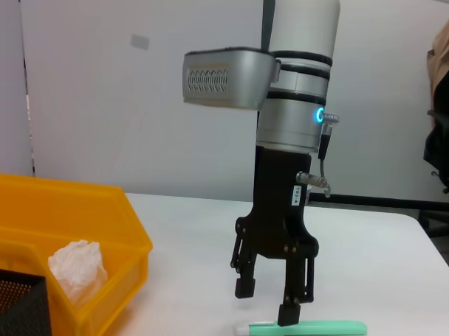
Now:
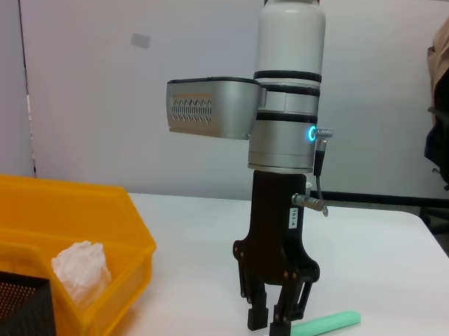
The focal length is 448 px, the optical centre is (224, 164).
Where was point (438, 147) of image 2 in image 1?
[437, 151]
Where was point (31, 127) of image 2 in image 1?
[30, 127]
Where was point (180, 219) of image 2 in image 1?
[177, 219]
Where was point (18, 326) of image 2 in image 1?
[14, 323]
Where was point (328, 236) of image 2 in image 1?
[324, 237]
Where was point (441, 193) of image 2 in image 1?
[439, 196]
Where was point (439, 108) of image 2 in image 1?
[438, 111]
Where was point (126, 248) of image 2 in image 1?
[123, 247]
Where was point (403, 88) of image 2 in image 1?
[403, 91]
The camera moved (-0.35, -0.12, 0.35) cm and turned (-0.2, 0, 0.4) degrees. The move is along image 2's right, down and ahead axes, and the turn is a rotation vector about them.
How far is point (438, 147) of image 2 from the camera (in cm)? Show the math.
Same point in image 1: (437, 151)
Lens distortion: small
With the camera's turn undone = (437, 151) rotated by (0.2, 0, -0.4) degrees = (437, 148)
Parallax in x = 437 - 438 = -1 px, too small to triangulate
Estimated depth ≈ 222.1 cm
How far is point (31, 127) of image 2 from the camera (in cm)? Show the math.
Same point in image 1: (30, 127)
Lens distortion: small
With the camera's turn undone = (30, 127) rotated by (0.2, 0, -0.4) degrees = (30, 127)
Parallax in x = 30 - 31 = -1 px, too small to triangulate
Estimated depth ≈ 79.6 cm
